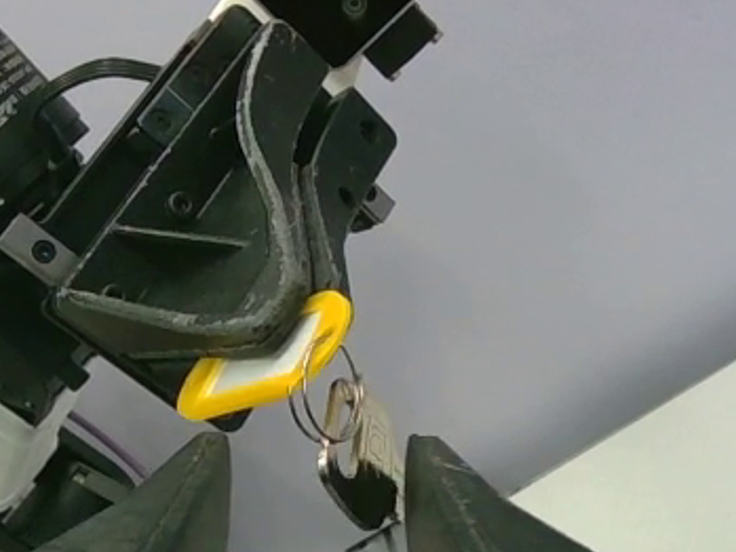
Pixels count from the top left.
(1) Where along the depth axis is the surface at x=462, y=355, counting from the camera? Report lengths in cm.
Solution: It's roughly 76.8 cm from the lens.
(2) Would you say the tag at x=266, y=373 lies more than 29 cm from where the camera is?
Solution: No.
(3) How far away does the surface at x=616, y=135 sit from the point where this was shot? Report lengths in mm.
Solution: 712 mm or so.
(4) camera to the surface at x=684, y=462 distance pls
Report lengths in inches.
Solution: Roughly 27.6 in from the viewpoint.
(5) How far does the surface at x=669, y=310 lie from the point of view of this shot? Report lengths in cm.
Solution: It's roughly 78.7 cm from the lens.
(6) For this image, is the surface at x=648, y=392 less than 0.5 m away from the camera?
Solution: No.
